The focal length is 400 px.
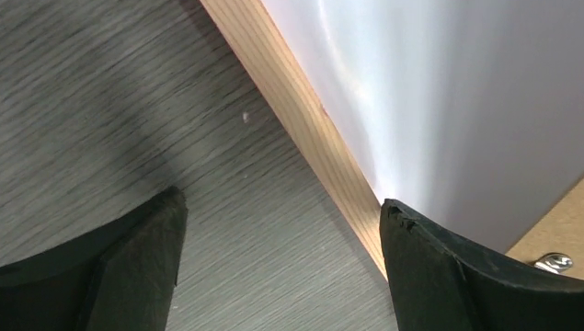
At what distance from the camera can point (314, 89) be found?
139 millimetres

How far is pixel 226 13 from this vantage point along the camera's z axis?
0.351ft

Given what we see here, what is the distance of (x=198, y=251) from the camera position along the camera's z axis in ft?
0.533

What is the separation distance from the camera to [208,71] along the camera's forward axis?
5.18 inches

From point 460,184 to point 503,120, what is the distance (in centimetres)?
3.2

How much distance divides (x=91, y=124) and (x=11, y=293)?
8.3 cm

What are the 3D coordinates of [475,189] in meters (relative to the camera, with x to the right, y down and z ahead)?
(0.082, 0.011, 0.178)

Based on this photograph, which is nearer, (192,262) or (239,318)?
(192,262)

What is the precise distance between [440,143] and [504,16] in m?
0.053

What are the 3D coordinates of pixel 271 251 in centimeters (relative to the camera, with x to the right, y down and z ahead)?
(-0.9, 3.7, 17.2)

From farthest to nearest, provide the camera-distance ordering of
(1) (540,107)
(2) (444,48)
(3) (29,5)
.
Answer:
(1) (540,107) > (2) (444,48) > (3) (29,5)

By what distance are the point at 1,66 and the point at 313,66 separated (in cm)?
9.5

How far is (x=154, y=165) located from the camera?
14.1cm

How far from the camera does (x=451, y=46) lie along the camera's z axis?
145 mm

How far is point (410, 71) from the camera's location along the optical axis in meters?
0.145

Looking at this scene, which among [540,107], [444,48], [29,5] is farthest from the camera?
[540,107]

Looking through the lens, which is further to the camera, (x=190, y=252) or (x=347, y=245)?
(x=347, y=245)

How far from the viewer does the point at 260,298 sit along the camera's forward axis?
183 millimetres

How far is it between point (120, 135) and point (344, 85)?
7.9cm

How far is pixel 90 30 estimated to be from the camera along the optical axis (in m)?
0.117

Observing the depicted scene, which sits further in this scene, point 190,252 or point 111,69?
point 190,252

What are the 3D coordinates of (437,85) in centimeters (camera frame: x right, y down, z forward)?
(5.5, -3.1, 15.0)

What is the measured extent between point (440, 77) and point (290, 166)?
6.6 cm
